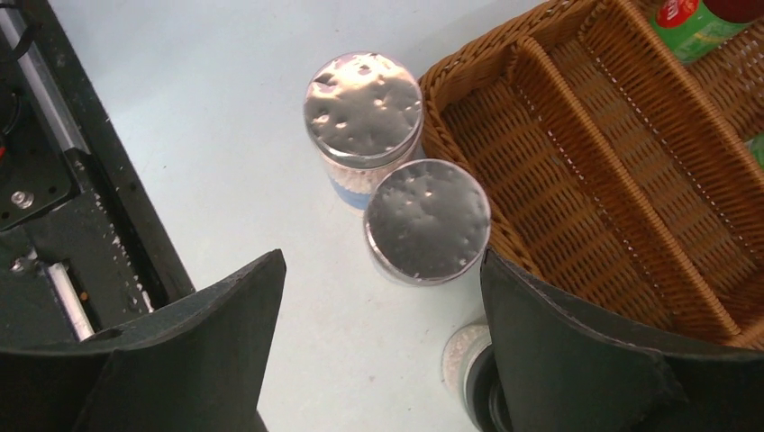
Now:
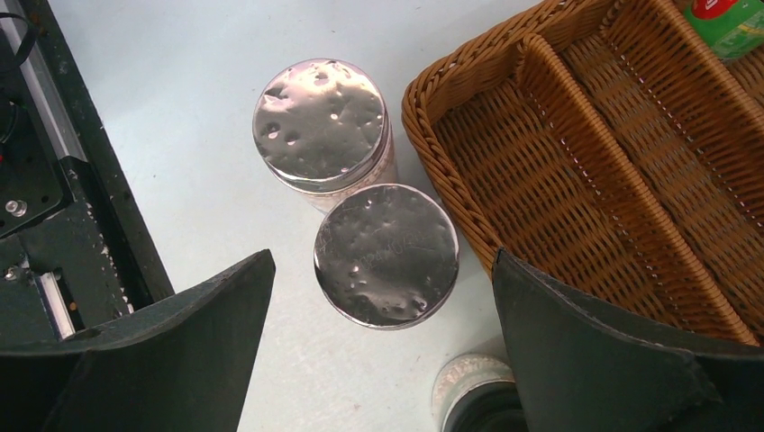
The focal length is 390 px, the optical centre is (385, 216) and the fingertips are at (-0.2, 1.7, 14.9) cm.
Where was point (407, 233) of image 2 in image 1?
[447, 201]
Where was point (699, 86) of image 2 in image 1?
[663, 85]
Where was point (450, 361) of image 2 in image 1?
[456, 331]
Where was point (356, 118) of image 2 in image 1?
[397, 103]
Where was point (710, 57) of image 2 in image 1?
[672, 60]
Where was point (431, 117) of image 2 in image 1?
[435, 110]
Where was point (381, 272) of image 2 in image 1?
[426, 234]
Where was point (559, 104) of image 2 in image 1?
[549, 99]
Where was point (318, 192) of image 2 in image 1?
[363, 168]
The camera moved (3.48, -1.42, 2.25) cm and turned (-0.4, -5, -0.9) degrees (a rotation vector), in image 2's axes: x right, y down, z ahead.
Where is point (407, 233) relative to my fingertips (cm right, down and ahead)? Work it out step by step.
Same point in image 1: (447, 201)
Lens distortion: small
Corrected for the turn = (447, 201) rotated by (0.4, 5, 0.9) degrees = (483, 199)
Disparity in x = 483 - 407 = 76 px
Pixels from centre = 483 - 385 = 98 px
Depth = (focal length * move right - pixels from centre * move ahead) / disparity = (390 * 3.48 - 98 * 2.25) / 76 = (1357.2 - 220.5) / 76 = 1136.7 / 76 = 15.0 cm
Right of the camera = (x - centre x) * depth / focal length = (407 - 385) * 15.0 / 390 = 0.8 cm
Down from the camera = (y - centre y) * depth / focal length = (233 - 216) * 15.0 / 390 = 0.7 cm
Offset = (right, down, depth) - fingertips = (0.8, 0.7, 15.0) - (-0.2, 1.7, 14.9) = (1.0, -1.0, 0.1) cm
Would closing now pinch that exact spot? maybe
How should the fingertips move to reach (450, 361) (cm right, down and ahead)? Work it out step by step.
Same point in image 1: (456, 331)
Lens distortion: small
Corrected for the turn = (456, 331) rotated by (0.4, 5, 0.9) degrees = (490, 332)
Disparity in x = 490 - 450 = 40 px
Pixels from centre = 490 - 385 = 105 px
Depth = (focal length * move right - pixels from centre * move ahead) / disparity = (390 * 3.48 - 105 * 2.25) / 40 = (1357.2 - 236.25) / 40 = 1120.95 / 40 = 28.0 cm
Right of the camera = (x - centre x) * depth / focal length = (450 - 385) * 28.0 / 390 = 4.7 cm
Down from the camera = (y - centre y) * depth / focal length = (361 - 216) * 28.0 / 390 = 10.4 cm
Offset = (right, down, depth) - fingertips = (4.7, 10.4, 28.0) - (-0.2, 1.7, 14.9) = (4.9, 8.7, 13.1) cm
Would closing now pinch that exact spot? no
